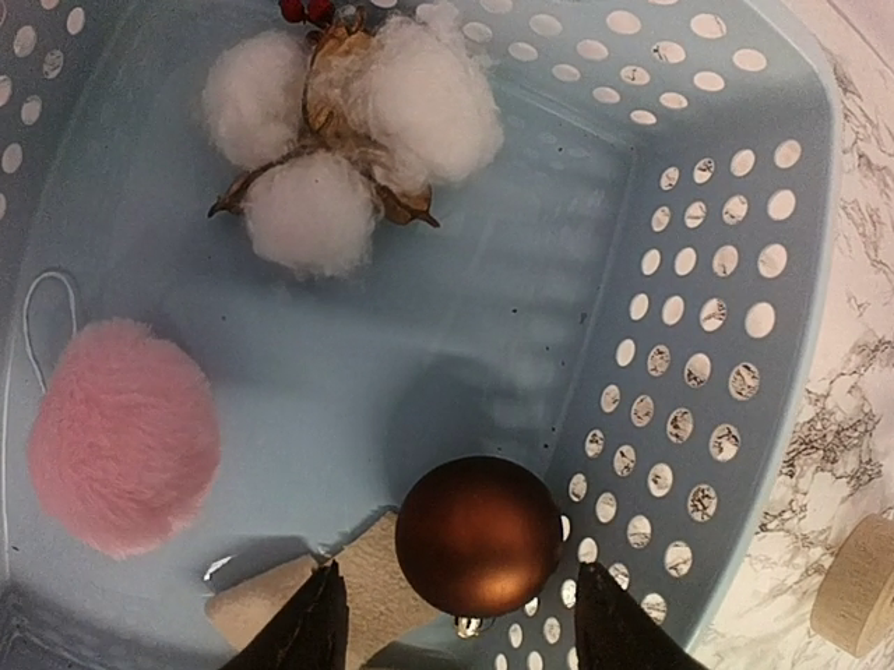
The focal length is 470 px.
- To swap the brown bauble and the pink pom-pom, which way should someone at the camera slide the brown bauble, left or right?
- left
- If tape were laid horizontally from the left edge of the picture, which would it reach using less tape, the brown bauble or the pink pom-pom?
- the pink pom-pom
